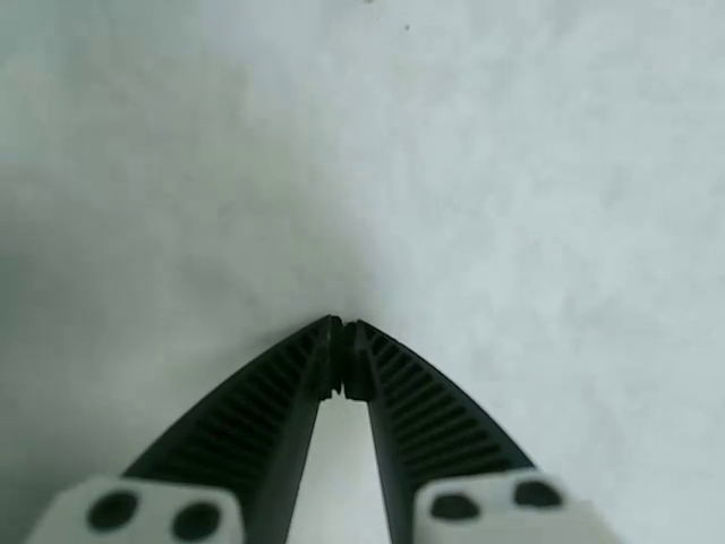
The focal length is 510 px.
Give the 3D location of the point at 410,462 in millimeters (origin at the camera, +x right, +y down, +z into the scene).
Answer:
(9, 33, 85)

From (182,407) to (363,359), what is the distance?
5.3 centimetres

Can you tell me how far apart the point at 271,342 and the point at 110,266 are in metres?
0.04

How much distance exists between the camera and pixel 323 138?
11.6 centimetres

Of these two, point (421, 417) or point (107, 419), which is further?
point (107, 419)

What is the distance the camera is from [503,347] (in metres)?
0.13

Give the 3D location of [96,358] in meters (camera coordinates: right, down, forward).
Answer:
(-0.066, 0.024, 0.131)

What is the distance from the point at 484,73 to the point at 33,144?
102 millimetres

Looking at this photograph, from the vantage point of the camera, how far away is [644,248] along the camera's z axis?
0.13 meters

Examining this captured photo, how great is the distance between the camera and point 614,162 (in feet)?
0.39

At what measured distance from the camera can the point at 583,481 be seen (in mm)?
145

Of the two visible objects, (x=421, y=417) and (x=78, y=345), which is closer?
(x=421, y=417)

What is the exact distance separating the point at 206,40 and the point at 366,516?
0.420 ft

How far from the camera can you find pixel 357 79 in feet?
0.37

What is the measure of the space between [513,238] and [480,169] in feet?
0.06

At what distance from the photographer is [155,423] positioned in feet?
0.45

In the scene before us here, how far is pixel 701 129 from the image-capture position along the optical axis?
11.7cm

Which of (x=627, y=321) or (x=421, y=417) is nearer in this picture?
(x=421, y=417)

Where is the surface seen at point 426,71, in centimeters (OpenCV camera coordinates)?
(1.5, -4.3, 11.3)

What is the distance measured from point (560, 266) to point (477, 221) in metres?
0.03

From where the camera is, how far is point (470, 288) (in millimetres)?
128
